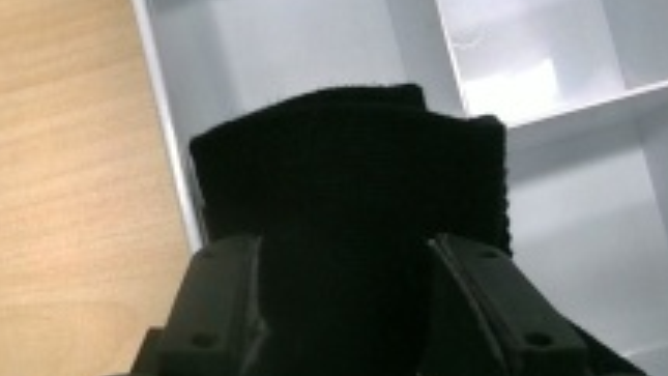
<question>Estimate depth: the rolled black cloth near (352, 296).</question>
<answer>About 9.4 centimeters.</answer>
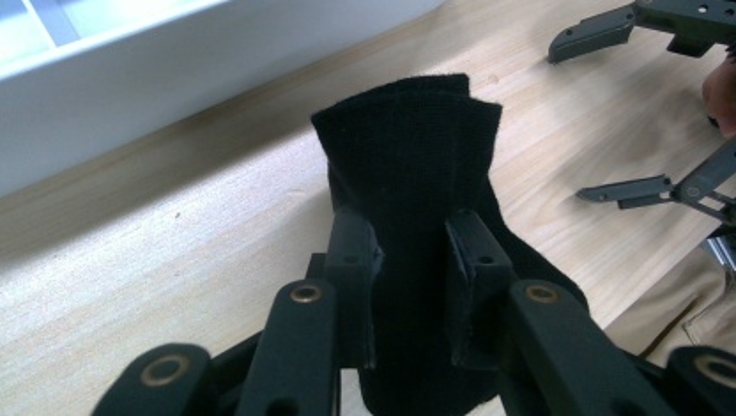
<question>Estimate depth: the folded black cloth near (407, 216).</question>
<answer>About 9.4 centimeters.</answer>
